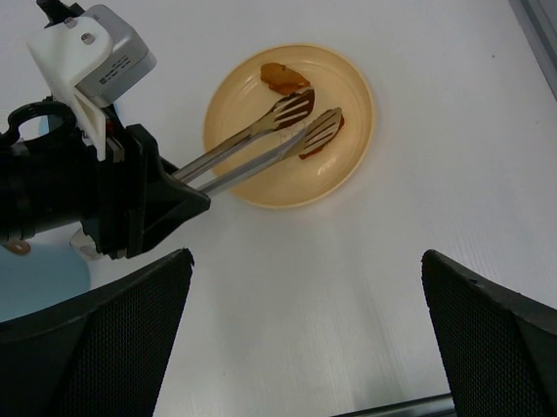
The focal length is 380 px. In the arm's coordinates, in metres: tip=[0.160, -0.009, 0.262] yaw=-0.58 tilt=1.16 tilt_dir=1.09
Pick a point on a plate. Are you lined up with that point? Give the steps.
Plate: at (294, 183)
Where the gripper would land if it went straight down: (361, 288)
Error right in the picture ~ -0.070 m
Error up in the picture ~ 0.116 m
Picture right, in the arm's axes = (cos(yaw), sin(yaw)) = (cos(-0.58), sin(-0.58)) = (0.836, -0.548)
Picture up, in the arm's axes = (-sin(yaw), cos(yaw)) = (0.548, 0.836)
Move = error right * picture right + error up * picture up = -0.070 * (0.836, -0.548) + 0.116 * (0.548, 0.836) = (0.005, 0.135) m
Goal = tip + move = (0.160, -0.009) + (0.005, 0.135) = (0.165, 0.126) m
Distance to move = sqrt(0.005**2 + 0.135**2) = 0.135 m
Lined up (within 0.02 m)? 0.135 >= 0.02, so no
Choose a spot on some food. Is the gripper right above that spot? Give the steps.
Food: at (280, 78)
Where the gripper would land if it went straight down: (361, 288)
Error right in the picture ~ -0.085 m
Error up in the picture ~ 0.242 m
Picture right, in the arm's axes = (cos(yaw), sin(yaw)) = (cos(-0.58), sin(-0.58)) = (0.836, -0.548)
Picture up, in the arm's axes = (-sin(yaw), cos(yaw)) = (0.548, 0.836)
Move = error right * picture right + error up * picture up = -0.085 * (0.836, -0.548) + 0.242 * (0.548, 0.836) = (0.062, 0.249) m
Goal = tip + move = (0.160, -0.009) + (0.062, 0.249) = (0.222, 0.240) m
Distance to move = sqrt(0.062**2 + 0.249**2) = 0.257 m
Lined up (within 0.02 m)? 0.257 >= 0.02, so no
